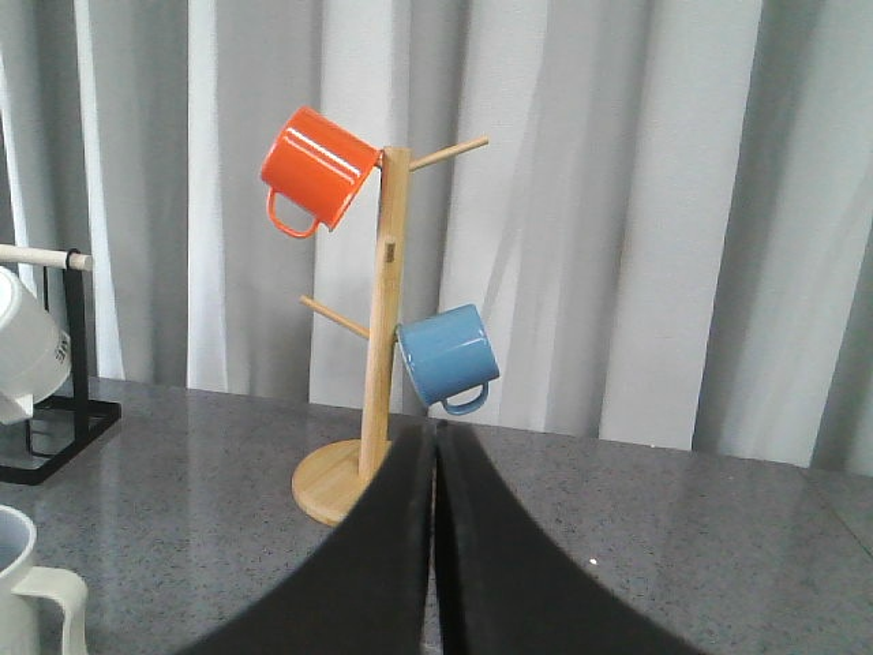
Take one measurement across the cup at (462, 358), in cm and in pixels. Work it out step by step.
Physical size ≈ 6.8 cm
Endpoints: (410, 377), (491, 349)
Size in pixels = √((491 − 410)² + (377 − 349)²) = 86 px
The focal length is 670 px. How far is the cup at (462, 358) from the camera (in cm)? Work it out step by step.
Distance = focal length × physical size / size in pixels = 670 × 6.8 / 86 = 53.0 cm
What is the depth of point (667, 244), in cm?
63.8
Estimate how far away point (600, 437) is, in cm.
71.8
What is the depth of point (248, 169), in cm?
67.7
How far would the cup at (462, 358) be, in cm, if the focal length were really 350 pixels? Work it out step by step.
Distance = focal length × physical size / size in pixels = 350 × 6.8 / 86 = 27.7 cm
